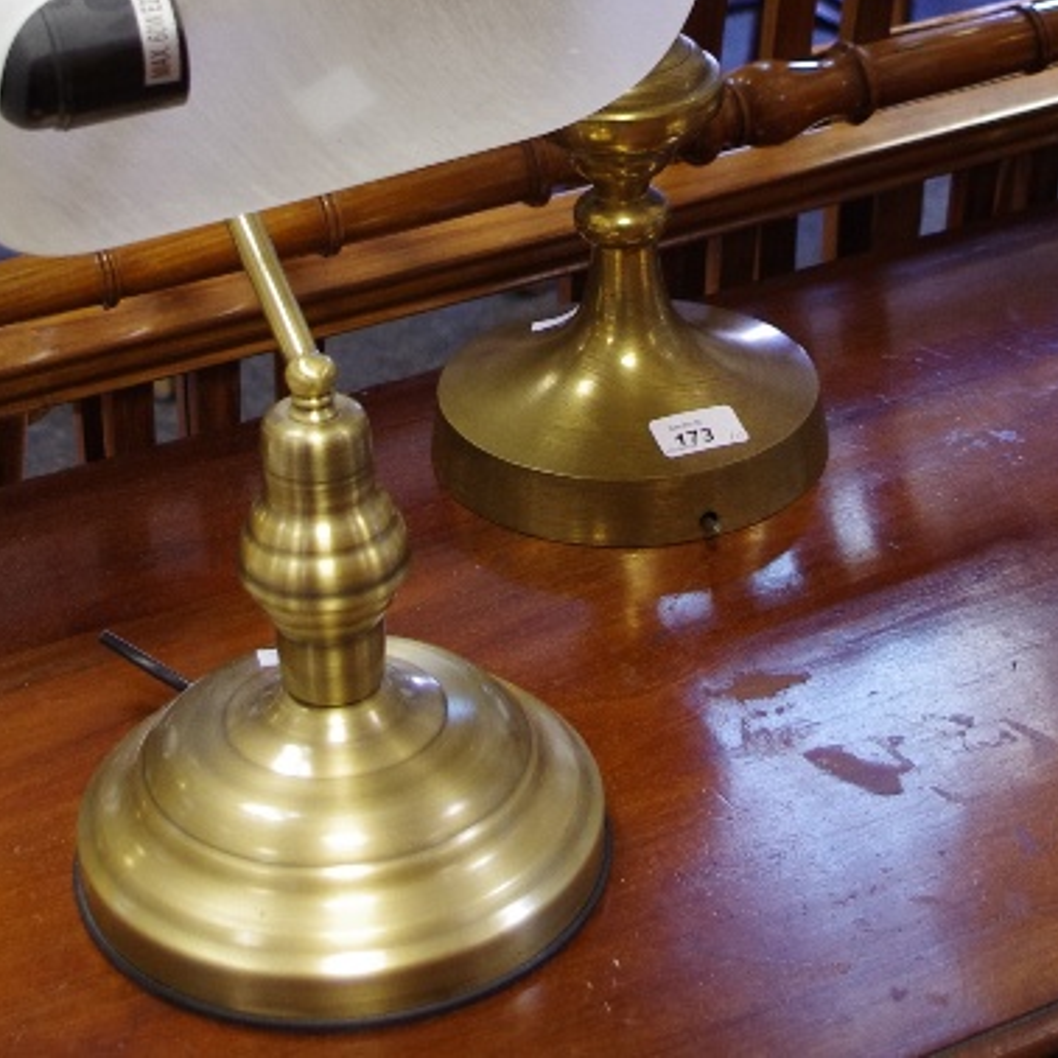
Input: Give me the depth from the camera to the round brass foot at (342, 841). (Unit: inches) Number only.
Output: 51.1
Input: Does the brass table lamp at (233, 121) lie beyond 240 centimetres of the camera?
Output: No.
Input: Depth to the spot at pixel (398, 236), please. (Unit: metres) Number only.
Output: 1.674
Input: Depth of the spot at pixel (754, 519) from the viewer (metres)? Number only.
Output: 1.561
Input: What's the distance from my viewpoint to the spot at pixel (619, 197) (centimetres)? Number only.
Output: 155.8
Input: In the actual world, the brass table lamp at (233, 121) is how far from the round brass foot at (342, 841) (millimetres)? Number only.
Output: 258
